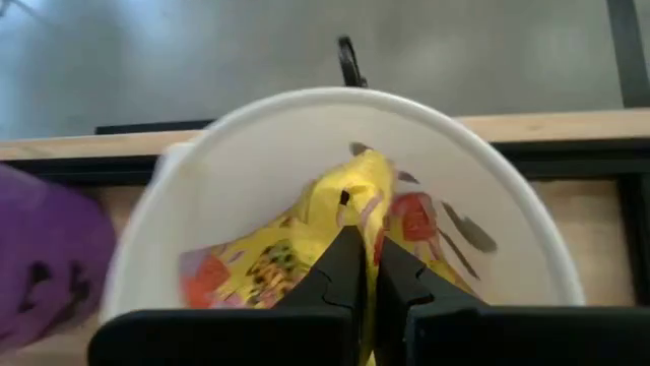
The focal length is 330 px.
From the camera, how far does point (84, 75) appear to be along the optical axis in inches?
58.66

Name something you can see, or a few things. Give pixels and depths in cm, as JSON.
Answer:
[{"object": "white cup", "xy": [335, 112], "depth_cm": 11.9}, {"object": "yellow candy packet", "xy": [354, 193], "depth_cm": 11.4}]

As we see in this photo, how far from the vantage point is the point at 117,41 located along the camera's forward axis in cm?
148.9

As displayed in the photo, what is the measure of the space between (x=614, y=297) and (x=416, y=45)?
44.82 inches

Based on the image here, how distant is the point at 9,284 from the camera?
16.8 cm

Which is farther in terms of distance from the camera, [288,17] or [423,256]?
[288,17]

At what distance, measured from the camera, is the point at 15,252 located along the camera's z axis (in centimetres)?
17.1

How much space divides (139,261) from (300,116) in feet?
0.261

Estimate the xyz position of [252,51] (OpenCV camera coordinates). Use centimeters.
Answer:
(-31.4, -52.5, 130.6)

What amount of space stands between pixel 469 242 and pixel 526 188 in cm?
4.7

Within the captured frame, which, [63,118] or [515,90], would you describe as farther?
[63,118]

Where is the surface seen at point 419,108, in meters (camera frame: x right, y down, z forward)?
(0.029, -0.024, 0.107)

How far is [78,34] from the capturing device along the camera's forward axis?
155.8cm

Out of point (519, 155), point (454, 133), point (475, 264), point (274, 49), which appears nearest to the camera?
point (454, 133)

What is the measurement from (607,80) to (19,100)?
2398mm

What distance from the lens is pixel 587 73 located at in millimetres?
1029

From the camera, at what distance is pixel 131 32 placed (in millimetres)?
1481

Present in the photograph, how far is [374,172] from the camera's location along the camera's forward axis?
0.124 meters
